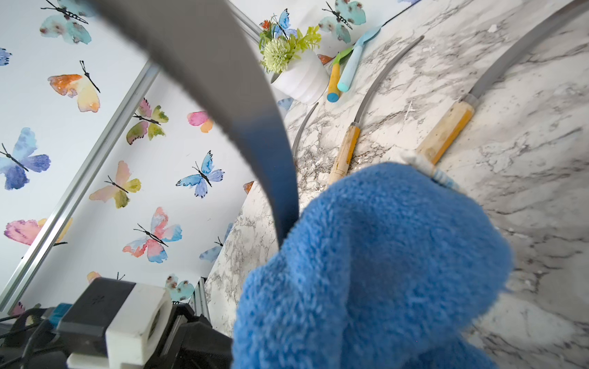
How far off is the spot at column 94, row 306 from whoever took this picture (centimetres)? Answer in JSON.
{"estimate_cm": 13.7}

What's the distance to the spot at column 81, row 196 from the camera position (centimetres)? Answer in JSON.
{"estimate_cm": 58.3}

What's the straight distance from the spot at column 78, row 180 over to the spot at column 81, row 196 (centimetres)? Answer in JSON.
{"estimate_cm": 3.8}

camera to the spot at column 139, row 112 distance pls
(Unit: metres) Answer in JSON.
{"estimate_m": 0.664}

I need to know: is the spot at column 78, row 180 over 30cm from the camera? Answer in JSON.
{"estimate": true}

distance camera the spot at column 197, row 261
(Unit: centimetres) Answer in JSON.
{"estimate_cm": 75.9}

